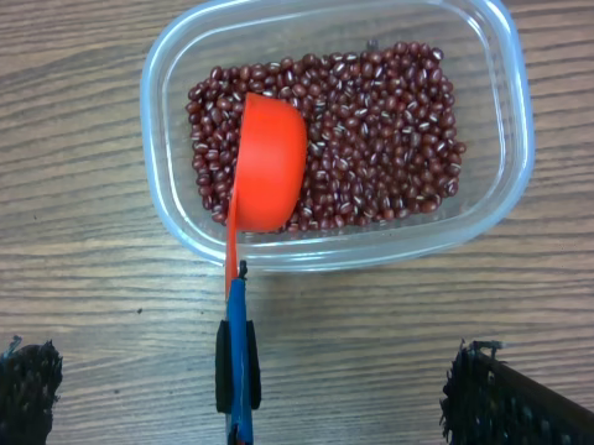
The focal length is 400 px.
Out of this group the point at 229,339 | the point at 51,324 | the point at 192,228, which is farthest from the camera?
the point at 51,324

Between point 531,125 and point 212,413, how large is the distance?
0.220 meters

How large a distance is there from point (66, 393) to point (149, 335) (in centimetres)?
6.4

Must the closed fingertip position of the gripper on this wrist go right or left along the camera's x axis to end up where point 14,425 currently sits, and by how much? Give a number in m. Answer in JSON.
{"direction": "left", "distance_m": 0.047}

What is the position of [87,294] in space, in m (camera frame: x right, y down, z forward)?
(-0.129, 0.044, 0.235)

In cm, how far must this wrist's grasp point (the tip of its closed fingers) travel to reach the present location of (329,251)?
8.4

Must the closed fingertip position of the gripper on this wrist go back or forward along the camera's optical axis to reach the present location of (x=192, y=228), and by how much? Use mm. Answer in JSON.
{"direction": "forward", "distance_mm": 71}

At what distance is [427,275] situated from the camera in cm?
24.1

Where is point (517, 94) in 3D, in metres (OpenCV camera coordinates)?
(0.088, -0.051, 0.169)

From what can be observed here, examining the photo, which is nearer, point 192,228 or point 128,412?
point 192,228

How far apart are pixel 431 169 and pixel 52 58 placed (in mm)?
235

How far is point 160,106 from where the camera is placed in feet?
0.552

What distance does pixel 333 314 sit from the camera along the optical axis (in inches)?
9.40

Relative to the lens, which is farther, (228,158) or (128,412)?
(128,412)

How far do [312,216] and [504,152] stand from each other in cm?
8.9

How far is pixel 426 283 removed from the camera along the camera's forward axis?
0.241 m

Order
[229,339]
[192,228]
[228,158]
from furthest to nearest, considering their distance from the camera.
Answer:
[228,158] > [192,228] > [229,339]

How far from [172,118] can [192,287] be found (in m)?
0.105

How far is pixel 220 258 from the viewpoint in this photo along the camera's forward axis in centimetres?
16.5

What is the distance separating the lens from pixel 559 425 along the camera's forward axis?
6.7 cm

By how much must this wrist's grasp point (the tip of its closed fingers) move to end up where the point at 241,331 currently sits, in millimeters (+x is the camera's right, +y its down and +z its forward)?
(-7, -2, 24)

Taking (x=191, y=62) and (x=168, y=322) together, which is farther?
(x=168, y=322)

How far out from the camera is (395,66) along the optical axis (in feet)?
0.691

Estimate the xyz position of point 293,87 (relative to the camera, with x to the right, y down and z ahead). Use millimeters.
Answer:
(-2, -71, 211)

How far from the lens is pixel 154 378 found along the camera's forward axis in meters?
0.235

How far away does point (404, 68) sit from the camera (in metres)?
0.210

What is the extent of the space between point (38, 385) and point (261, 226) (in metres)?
0.104
